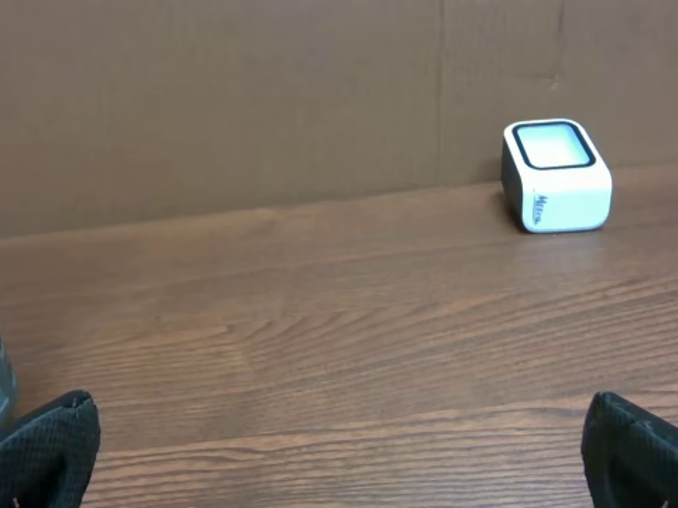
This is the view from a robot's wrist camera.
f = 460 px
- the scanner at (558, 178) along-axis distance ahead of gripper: 377mm
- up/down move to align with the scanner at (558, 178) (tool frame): 60mm down
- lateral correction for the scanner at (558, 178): right
